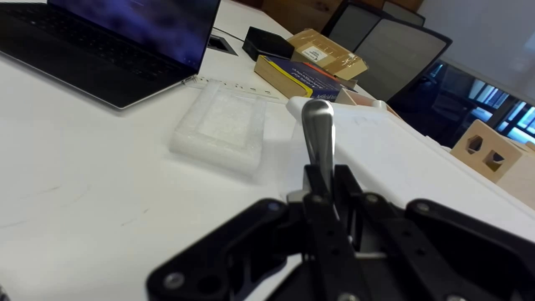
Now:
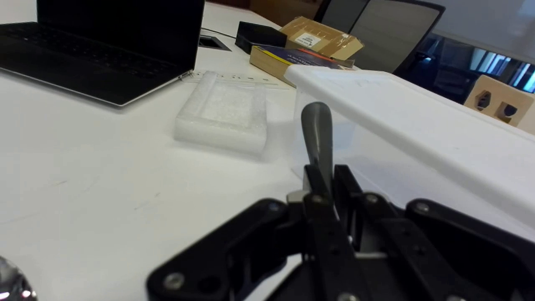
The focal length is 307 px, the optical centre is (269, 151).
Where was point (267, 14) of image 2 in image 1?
[277, 16]
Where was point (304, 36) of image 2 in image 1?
[311, 49]
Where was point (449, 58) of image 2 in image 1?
[450, 84]
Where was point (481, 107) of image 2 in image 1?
[472, 149]
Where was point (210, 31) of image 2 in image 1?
[220, 31]
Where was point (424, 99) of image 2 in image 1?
[417, 144]
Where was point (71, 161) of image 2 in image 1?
[64, 166]
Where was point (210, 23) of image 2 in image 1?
[221, 23]
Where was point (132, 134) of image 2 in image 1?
[128, 141]
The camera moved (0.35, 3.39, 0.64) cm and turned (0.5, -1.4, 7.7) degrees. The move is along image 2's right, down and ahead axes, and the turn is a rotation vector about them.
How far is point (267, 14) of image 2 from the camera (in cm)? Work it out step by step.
Same point in image 1: (277, 16)
Lens distortion: small
Without the rotation = (277, 16) rotated by (-0.5, 1.4, -7.7) degrees = (267, 19)
Shift in y = 19 - 14 = 5 px, too small to triangulate
Depth ≈ 242.6 cm
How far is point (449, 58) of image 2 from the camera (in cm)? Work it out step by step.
Same point in image 1: (450, 84)
Lens distortion: small
Without the rotation = (450, 84) rotated by (-0.5, 1.4, -7.7) degrees = (449, 61)
Shift in y = 61 - 58 = 3 px, too small to triangulate
Depth ≈ 350.1 cm
